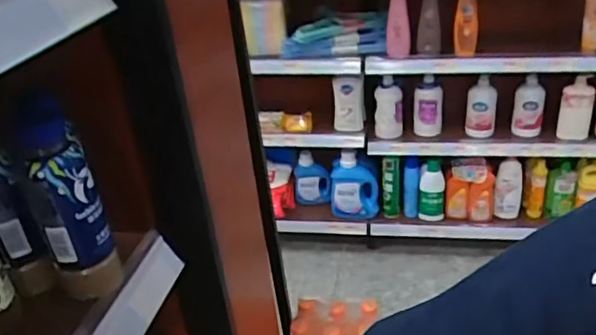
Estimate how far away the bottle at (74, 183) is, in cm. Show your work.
Edges: (27, 97), (100, 298)
Real span: about 18.7 cm
Span in pixels = sqrt((100 - 27)^2 + (298 - 97)^2) = 214 px
Focal length: about 560 px
Depth = focal length * real span / span in pixels = 560 * 18.7 / 214 = 48.9 cm
